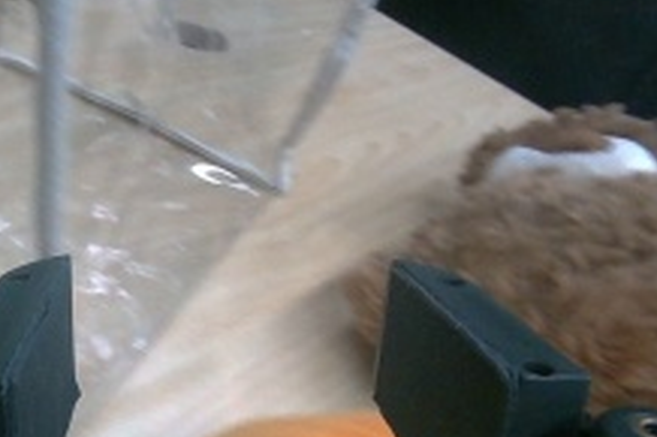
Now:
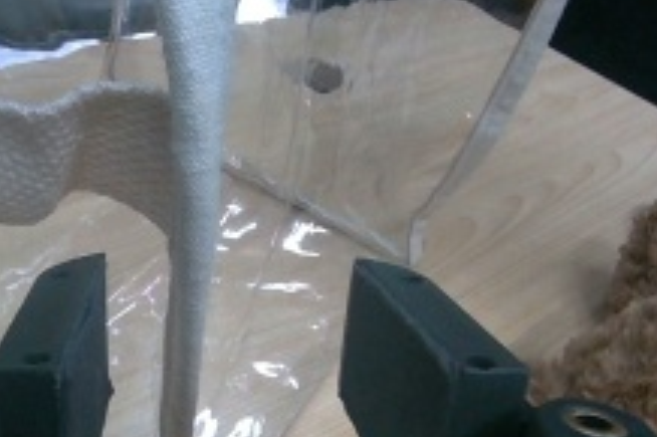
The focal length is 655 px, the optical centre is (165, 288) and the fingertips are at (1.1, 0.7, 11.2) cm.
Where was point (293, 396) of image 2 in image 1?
[174, 295]
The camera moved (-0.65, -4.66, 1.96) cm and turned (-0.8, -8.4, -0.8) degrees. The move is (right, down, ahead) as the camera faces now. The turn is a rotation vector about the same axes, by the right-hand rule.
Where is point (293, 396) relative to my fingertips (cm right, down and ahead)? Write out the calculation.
Same point in image 1: (174, 295)
Lens distortion: small
Without the rotation = (174, 295) rotated by (0.8, 8.4, 0.8) degrees = (271, 287)
Parallax in y = 287 - 396 = -109 px
Pixels from centre = 287 - 288 = -1 px
Depth = (focal length · move down - pixels from centre · move ahead) / parallax = (655 · (-4.66) - (-1) · 1.96) / (-109) = (-3052.3 - (-1.96)) / (-109) = -3050.34 / (-109) = 28.0 cm
Right of the camera = (x - centre x) · depth / focal length = (293 - 165) · 28.0 / 655 = 5.5 cm
Down from the camera = (y - centre y) · depth / focal length = (396 - 288) · 28.0 / 655 = 4.6 cm
Offset = (right, down, depth) - fingertips = (5.5, 4.6, 28.0) - (1.1, 0.7, 11.2) = (4.4, 3.9, 16.8) cm
Between the fingers? no
